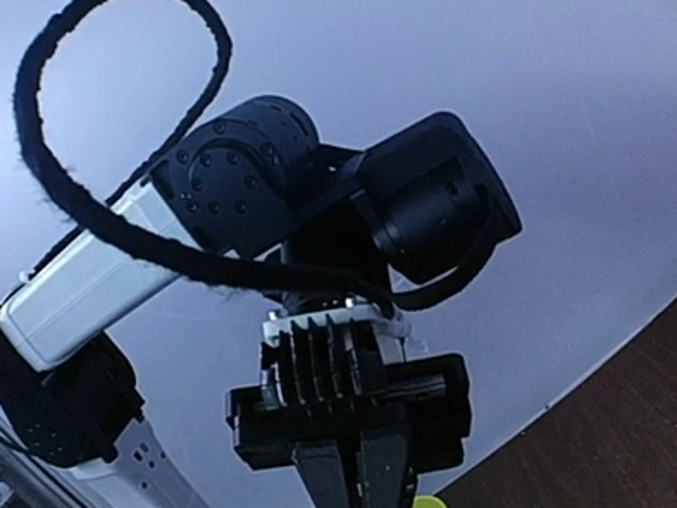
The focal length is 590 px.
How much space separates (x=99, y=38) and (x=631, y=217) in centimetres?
62.7

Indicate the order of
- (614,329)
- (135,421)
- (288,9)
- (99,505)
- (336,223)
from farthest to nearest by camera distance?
(99,505)
(614,329)
(288,9)
(135,421)
(336,223)

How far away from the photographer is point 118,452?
0.40 meters

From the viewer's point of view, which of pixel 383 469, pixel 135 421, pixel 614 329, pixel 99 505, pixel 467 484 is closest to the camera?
pixel 383 469

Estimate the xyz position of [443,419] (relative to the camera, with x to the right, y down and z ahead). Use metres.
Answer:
(0.044, 0.069, 0.236)

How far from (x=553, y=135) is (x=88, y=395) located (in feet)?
1.69

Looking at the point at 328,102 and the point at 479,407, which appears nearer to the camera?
the point at 328,102

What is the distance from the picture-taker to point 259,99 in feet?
0.99

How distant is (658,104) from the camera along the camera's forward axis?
0.58 metres

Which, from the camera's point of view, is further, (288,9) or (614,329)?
(614,329)

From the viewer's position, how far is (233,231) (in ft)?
0.88

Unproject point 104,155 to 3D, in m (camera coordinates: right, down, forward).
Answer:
(-0.256, -0.106, 0.597)

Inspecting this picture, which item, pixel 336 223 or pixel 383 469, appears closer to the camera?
pixel 383 469

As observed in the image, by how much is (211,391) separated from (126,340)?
0.12m

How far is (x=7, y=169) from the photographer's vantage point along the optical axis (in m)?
0.60

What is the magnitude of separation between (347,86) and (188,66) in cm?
16.7

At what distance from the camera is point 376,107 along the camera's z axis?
586 millimetres

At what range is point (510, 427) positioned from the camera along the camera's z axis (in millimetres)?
682

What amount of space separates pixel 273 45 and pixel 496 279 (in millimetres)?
348

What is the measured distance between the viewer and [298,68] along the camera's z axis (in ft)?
1.89

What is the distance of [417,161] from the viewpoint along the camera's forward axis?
25.6 cm

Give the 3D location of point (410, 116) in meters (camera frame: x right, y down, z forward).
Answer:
(0.075, -0.141, 0.588)

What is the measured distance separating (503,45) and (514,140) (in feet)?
0.33
